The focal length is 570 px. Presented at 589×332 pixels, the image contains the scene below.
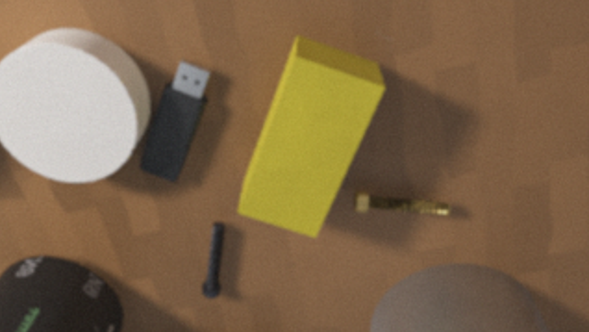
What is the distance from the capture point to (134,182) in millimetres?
256

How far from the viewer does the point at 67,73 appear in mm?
210

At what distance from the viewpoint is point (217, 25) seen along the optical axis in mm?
220

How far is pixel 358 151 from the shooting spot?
24.5cm

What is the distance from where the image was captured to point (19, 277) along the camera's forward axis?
0.258 metres

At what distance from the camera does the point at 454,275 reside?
265mm

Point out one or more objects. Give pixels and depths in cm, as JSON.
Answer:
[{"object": "bolt", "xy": [399, 204], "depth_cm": 24.9}, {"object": "plug", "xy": [176, 123], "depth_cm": 23.2}, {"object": "block", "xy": [310, 136], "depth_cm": 21.3}, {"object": "cylinder", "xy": [69, 104], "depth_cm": 21.6}]
